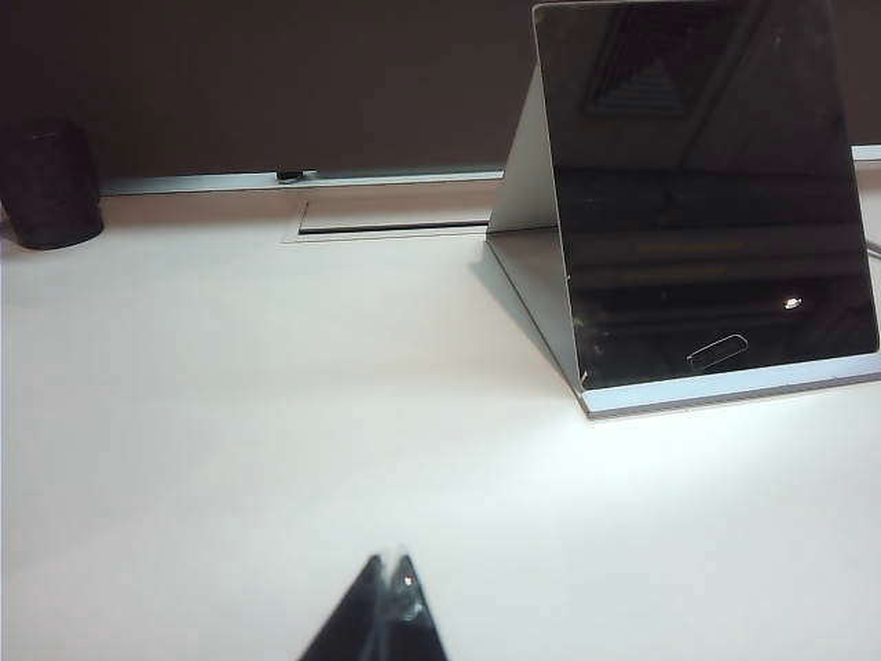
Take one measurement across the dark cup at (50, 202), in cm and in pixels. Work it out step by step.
Real span ≈ 10.8 cm
Edge pixels: (39, 121), (57, 249)
Span in the image = √((57 - 39)² + (249 - 121)²) = 129 px
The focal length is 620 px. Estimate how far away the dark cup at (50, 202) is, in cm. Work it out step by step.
Distance from the camera = focal length × real span / span in the image = 620 × 10.8 / 129 = 51.9 cm
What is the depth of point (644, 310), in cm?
36.4
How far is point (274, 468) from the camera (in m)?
0.309
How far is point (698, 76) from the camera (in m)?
0.371
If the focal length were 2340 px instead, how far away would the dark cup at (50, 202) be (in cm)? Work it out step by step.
Distance from the camera = focal length × real span / span in the image = 2340 × 10.8 / 129 = 195.9 cm
